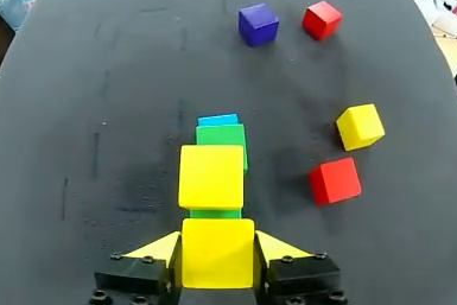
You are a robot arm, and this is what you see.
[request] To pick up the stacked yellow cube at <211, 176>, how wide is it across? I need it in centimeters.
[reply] 3.2
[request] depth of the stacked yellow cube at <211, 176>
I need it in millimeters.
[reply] 123
